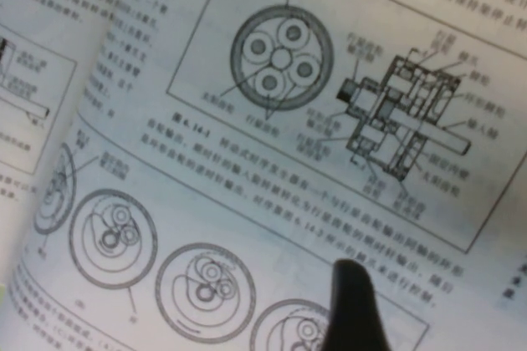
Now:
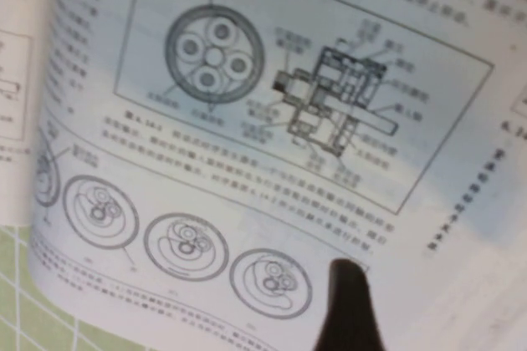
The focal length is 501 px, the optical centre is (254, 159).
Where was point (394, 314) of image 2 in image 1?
out of view
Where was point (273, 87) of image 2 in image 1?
[338, 96]
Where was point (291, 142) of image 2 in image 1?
[349, 161]
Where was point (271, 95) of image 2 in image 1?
[334, 105]
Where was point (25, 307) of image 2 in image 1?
out of view
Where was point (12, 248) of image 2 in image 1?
out of view
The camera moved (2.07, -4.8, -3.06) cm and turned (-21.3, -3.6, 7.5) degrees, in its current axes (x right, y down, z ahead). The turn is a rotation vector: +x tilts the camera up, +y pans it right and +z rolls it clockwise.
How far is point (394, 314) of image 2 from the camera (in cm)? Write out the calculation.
In image 1: out of view, so can't triangulate
Depth ≈ 16.6 cm
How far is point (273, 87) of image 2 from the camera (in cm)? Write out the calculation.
In image 1: (338, 96)
Lens distortion: small
Corrected for the turn = (338, 96) rotated by (21.3, 3.6, -7.5) degrees = (361, -130)
Parallax in y = -130 - 87 = -217 px
Pixels from centre = -130 - 159 = -289 px
Depth = (focal length × move down - pixels from centre × move ahead) / parallax = (501 × (-4.8) - (-289) × (-3.06)) / (-217) = (-2404.8 - 884.34) / (-217) = -3289.14 / (-217) = 15.2 cm
